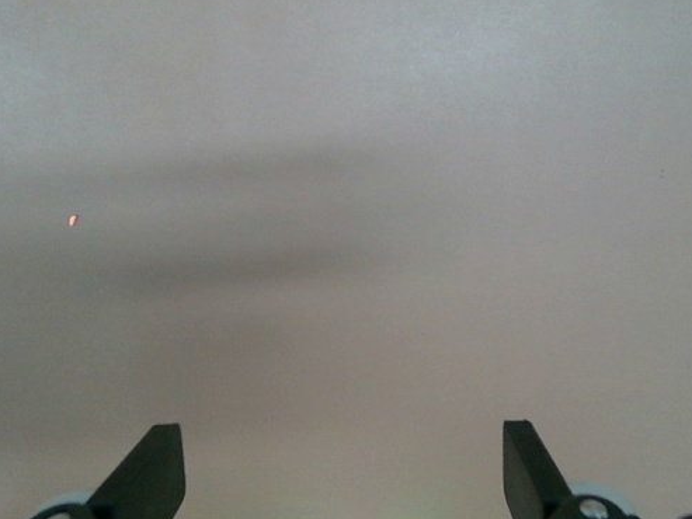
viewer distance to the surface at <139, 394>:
69 centimetres
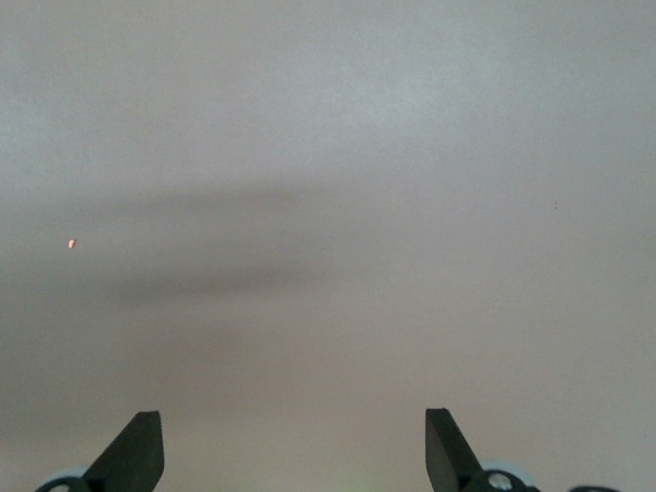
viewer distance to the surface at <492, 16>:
54 centimetres
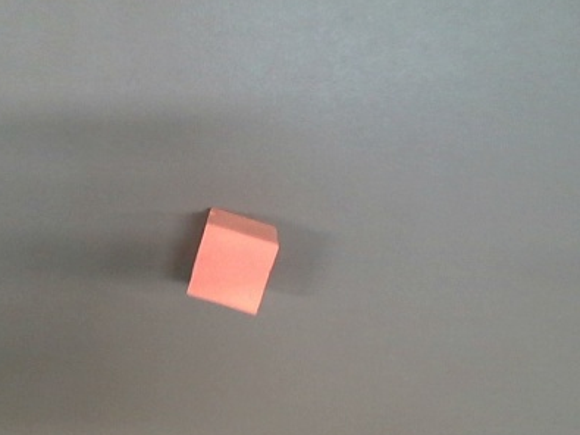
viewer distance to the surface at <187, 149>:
48 centimetres
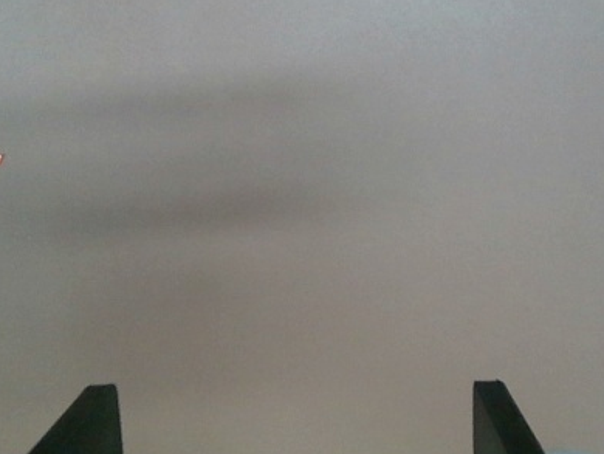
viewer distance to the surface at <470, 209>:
62 centimetres
